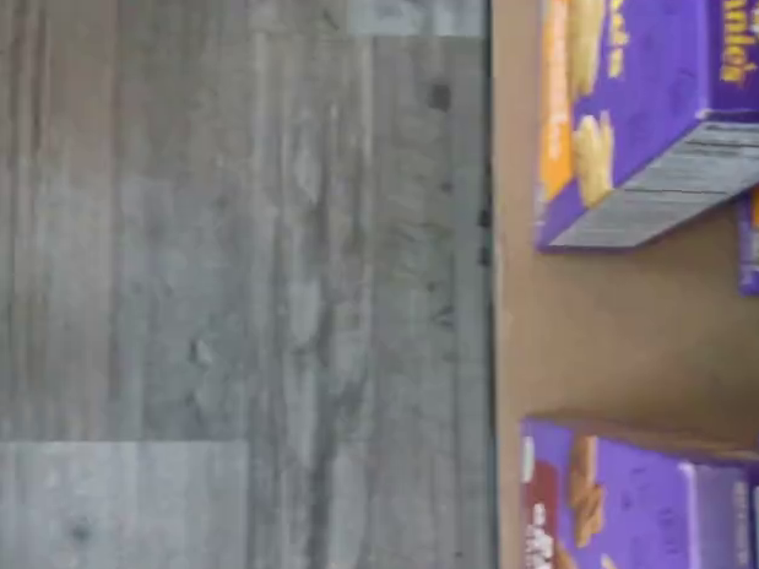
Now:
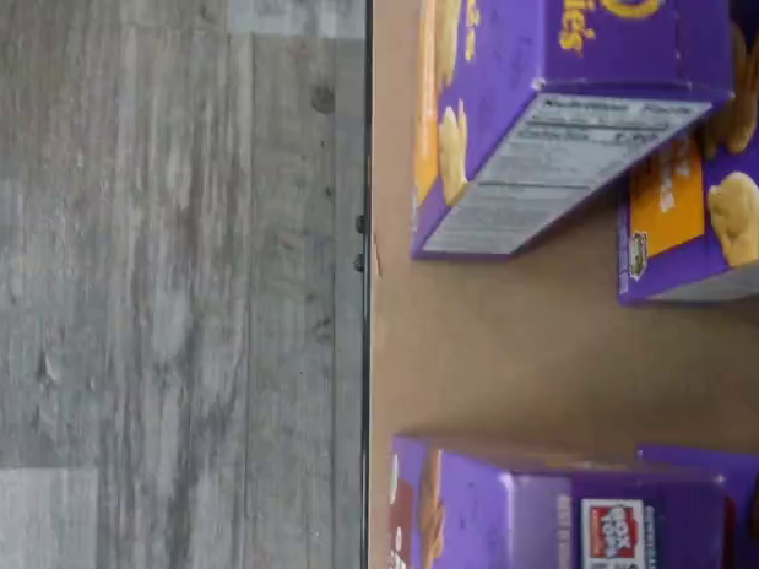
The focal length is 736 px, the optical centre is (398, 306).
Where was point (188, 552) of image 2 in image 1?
[327, 519]
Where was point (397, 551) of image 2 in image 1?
[539, 525]
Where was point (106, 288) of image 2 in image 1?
[247, 280]
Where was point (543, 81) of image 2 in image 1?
[709, 112]
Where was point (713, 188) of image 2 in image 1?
out of view
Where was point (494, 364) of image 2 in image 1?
[616, 350]
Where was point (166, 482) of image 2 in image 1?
[306, 455]
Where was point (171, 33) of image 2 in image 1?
[298, 39]
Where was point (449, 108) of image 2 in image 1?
[588, 117]
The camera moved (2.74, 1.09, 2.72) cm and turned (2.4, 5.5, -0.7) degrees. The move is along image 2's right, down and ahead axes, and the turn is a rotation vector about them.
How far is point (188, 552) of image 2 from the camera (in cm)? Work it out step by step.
Same point in image 1: (327, 519)
Lens distortion: small
With the camera's turn undone = (327, 519) rotated by (-2.4, -5.5, 0.7) degrees = (250, 555)
Shift in x = 250 - 188 = 62 px
Pixels from centre = 250 - 398 = -148 px
Depth = (focal length * move right - pixels from centre * move ahead) / shift = (736 * 2.74 - (-148) * 2.72) / 62 = (2016.64 - (-402.56)) / 62 = 2419.2 / 62 = 39.0 cm
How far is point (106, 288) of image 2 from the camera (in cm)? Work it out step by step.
Same point in image 1: (247, 280)
Lens distortion: small
With the camera's turn undone = (247, 280) rotated by (-2.4, -5.5, 0.7) degrees = (172, 308)
Shift in x = 172 - 106 = 66 px
Pixels from centre = 172 - 398 = -226 px
Depth = (focal length * move right - pixels from centre * move ahead) / shift = (736 * 2.74 - (-226) * 2.72) / 66 = (2016.64 - (-614.72)) / 66 = 2631.36 / 66 = 39.9 cm
